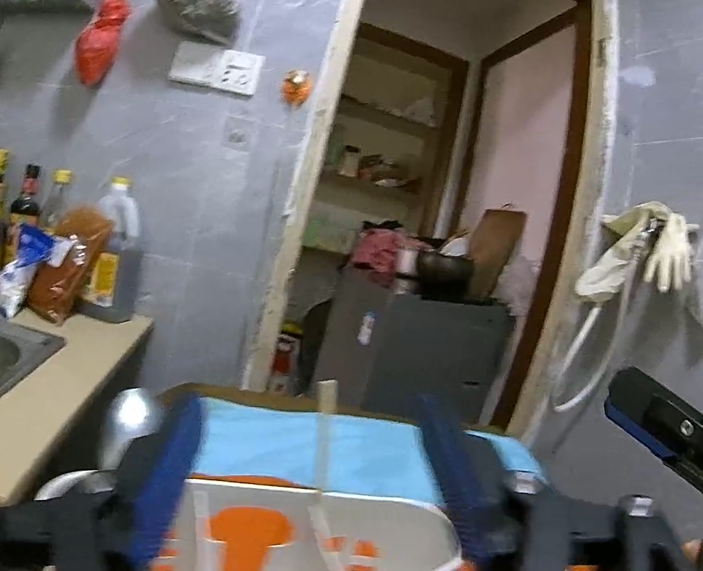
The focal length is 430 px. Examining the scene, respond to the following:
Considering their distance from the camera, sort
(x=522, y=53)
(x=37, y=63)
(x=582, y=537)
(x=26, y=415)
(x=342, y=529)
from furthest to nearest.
(x=522, y=53)
(x=37, y=63)
(x=26, y=415)
(x=342, y=529)
(x=582, y=537)

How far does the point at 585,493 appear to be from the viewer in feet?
2.921

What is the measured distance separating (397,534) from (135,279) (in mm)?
679

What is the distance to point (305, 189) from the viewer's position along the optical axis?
82.4 centimetres

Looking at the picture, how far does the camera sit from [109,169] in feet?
2.331

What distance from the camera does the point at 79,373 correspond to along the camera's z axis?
1.505 feet

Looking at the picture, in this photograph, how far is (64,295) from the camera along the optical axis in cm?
59.1

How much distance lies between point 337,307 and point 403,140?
3.617 feet

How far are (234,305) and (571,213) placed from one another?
2.904ft

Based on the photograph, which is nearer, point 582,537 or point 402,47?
point 582,537

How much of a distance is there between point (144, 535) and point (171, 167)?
0.789 m

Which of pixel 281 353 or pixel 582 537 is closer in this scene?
pixel 582 537

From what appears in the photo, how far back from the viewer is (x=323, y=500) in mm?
196

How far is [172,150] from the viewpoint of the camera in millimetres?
737

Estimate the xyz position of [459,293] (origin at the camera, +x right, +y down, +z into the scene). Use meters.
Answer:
(0.389, 0.027, 1.511)

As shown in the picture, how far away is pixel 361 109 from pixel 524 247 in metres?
1.139

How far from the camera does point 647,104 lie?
92.1 cm

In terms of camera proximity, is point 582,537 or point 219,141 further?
point 219,141

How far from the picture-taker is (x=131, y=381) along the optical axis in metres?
0.785

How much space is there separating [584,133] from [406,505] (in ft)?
3.786

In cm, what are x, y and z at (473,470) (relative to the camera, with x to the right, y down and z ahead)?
(2.7, 4.0, 8.5)

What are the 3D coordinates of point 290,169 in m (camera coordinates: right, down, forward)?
(-0.116, -0.226, 0.805)

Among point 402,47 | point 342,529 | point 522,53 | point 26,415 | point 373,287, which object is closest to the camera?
point 342,529
